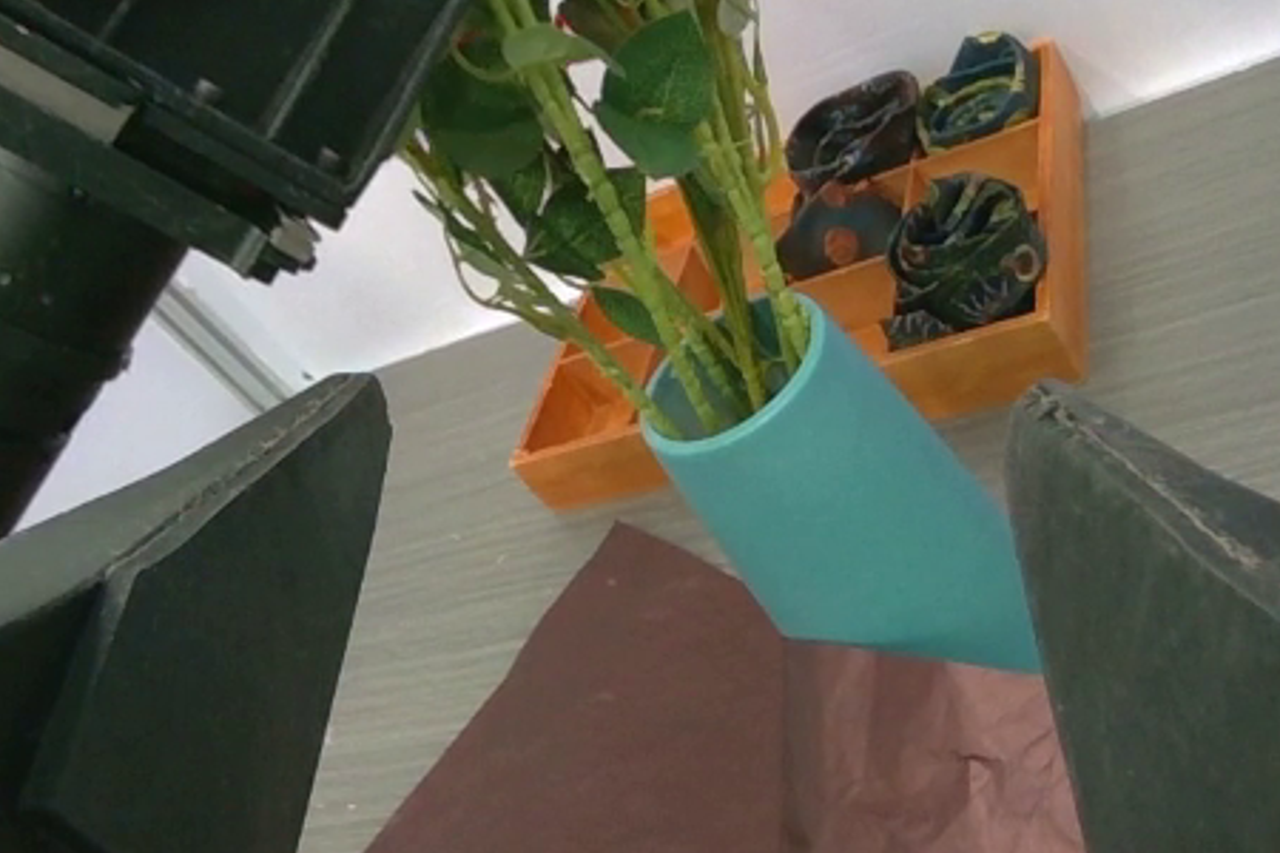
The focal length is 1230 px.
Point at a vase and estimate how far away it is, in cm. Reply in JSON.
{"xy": [857, 513], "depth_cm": 38.1}
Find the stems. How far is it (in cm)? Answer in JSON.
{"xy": [647, 282], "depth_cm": 34.9}
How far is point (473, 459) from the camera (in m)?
0.876
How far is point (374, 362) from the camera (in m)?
1.112
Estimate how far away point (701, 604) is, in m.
0.640
